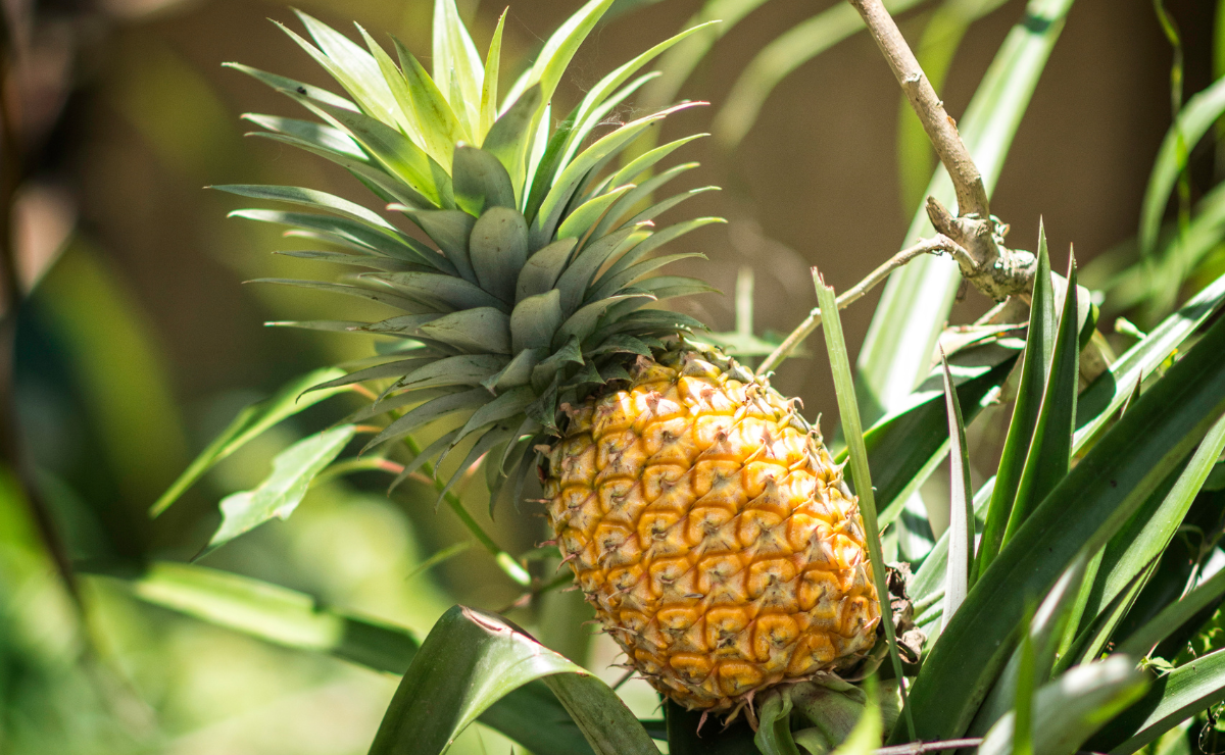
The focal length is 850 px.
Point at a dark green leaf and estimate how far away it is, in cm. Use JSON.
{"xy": [1051, 417], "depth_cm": 37.8}
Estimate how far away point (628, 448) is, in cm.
41.3
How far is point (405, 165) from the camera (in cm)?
42.2
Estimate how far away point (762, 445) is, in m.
0.411
